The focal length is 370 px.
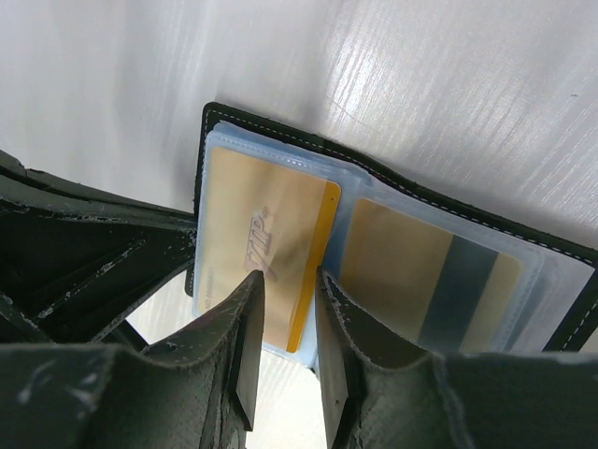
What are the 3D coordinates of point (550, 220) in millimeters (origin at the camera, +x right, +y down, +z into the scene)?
(73, -2, 105)

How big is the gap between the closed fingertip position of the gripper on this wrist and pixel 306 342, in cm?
3.3

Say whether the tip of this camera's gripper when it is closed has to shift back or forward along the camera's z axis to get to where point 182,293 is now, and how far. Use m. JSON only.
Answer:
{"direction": "forward", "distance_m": 0.070}

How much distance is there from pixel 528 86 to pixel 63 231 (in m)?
0.159

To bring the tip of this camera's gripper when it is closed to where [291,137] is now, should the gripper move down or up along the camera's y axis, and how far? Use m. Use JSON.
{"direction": "up", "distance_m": 0.055}

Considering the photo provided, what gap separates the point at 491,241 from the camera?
0.107m

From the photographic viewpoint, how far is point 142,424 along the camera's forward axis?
0.035 meters

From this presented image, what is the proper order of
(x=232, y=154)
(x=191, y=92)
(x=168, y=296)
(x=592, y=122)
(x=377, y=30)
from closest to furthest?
(x=592, y=122)
(x=377, y=30)
(x=232, y=154)
(x=191, y=92)
(x=168, y=296)

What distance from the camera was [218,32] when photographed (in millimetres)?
153

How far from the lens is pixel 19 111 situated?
0.275 meters

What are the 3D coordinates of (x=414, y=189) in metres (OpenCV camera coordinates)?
(0.038, -0.013, 0.121)

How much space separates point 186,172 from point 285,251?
0.075 metres

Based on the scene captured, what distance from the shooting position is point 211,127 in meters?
0.159

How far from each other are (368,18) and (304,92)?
0.033 meters

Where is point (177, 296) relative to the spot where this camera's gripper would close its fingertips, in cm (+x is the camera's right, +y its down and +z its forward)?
(-7.0, 2.2, 7.4)

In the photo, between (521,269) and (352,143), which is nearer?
(521,269)

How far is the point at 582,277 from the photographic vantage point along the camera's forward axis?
0.097 m

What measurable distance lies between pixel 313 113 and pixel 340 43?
0.084ft

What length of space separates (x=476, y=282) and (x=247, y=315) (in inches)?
2.74

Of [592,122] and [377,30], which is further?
[377,30]

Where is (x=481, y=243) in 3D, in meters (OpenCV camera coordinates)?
(0.055, 0.005, 0.109)

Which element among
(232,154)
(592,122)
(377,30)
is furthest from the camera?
(232,154)

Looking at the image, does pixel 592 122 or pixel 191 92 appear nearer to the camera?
pixel 592 122

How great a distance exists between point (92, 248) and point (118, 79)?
4.18 inches

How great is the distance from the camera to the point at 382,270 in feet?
0.426

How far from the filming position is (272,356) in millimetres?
189

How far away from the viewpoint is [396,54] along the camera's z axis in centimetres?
11.6
